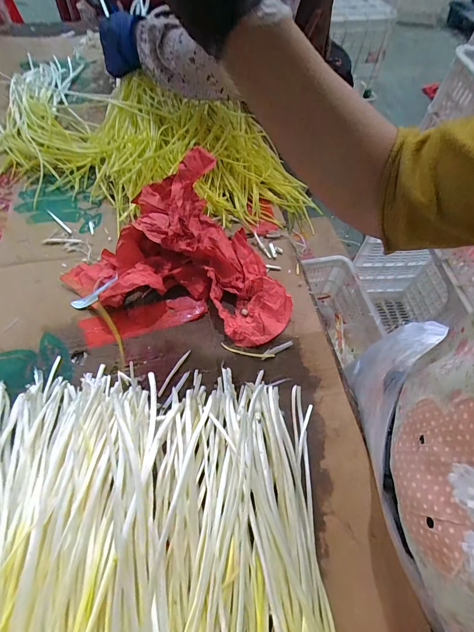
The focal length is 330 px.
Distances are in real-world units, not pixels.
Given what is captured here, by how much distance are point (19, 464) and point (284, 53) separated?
419 millimetres

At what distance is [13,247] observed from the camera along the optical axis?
19.68 inches

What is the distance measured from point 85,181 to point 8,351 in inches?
12.70

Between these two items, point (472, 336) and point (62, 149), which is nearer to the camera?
point (472, 336)

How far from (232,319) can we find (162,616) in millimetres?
298

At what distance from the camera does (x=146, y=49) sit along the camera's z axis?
1.664ft

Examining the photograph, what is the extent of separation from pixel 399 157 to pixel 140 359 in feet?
1.122

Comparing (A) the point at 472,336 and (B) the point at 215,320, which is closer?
(A) the point at 472,336

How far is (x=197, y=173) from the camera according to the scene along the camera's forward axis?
1.527 feet

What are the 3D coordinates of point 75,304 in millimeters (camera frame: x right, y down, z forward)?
(-221, -15, 452)

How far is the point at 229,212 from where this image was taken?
21.02 inches

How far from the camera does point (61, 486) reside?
1.006 feet

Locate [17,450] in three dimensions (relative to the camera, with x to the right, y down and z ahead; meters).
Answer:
(-0.222, 0.136, 0.335)

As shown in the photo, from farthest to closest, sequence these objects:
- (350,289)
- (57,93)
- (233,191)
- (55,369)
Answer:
(350,289)
(57,93)
(233,191)
(55,369)

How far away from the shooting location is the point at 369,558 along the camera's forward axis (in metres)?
0.319

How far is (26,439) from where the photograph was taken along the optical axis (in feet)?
1.119

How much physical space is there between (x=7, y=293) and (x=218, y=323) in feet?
0.964

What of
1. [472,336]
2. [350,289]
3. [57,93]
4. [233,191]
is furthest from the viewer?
[350,289]

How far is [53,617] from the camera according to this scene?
266 mm

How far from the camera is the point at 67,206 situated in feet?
1.802

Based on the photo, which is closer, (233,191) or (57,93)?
(233,191)

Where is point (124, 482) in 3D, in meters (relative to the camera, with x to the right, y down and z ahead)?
(-0.105, 0.156, 0.311)

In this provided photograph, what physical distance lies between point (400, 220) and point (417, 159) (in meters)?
0.047
